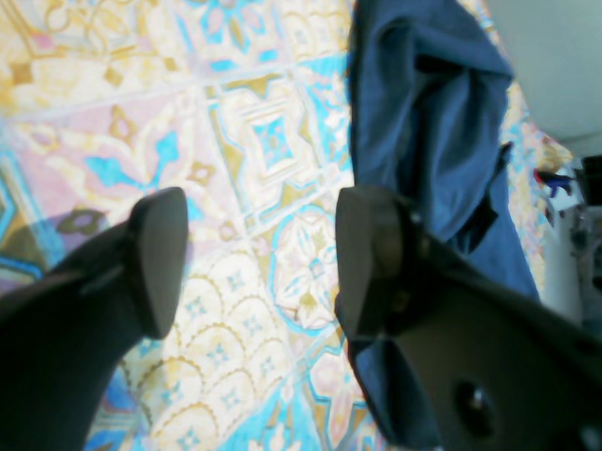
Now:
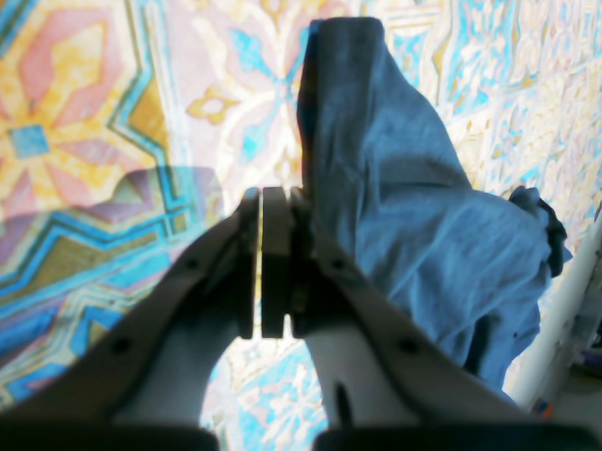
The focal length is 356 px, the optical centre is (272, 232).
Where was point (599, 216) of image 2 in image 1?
[556, 220]
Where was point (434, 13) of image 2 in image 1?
[283, 102]
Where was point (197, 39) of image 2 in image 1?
[53, 173]
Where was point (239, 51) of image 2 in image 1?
[98, 172]
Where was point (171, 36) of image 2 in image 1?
[27, 176]
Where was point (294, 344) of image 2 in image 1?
[235, 422]
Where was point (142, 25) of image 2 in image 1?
out of view
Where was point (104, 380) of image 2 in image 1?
on the gripper
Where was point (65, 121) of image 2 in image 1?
out of view
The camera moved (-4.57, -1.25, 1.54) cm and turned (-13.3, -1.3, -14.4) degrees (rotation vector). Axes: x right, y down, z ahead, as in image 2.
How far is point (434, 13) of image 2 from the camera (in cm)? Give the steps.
Same point in image 1: (283, 102)
Lens distortion: small
Without the rotation = (283, 102) rotated by (13.3, 1.3, 14.4) degrees = (340, 7)
Shift in x = 340 − 434 = -94 px
Pixels from centre = 340 − 272 = 68 px
Depth = (focal length × move right − pixels from centre × move ahead) / shift = (356 × (-4.57) − 68 × 1.54) / (-94) = (-1626.92 − 104.72) / (-94) = -1731.64 / (-94) = 18.4 cm
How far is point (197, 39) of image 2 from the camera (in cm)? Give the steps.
Same point in image 1: (53, 173)
Lens distortion: small
Without the rotation = (53, 173) rotated by (13.3, 1.3, 14.4) degrees = (79, 28)
Shift in x = 79 − 197 = -118 px
Pixels from centre = 79 − 272 = -193 px
Depth = (focal length × move right − pixels from centre × move ahead) / shift = (356 × (-4.57) − (-193) × 1.54) / (-118) = (-1626.92 − (-297.22)) / (-118) = -1329.7 / (-118) = 11.3 cm
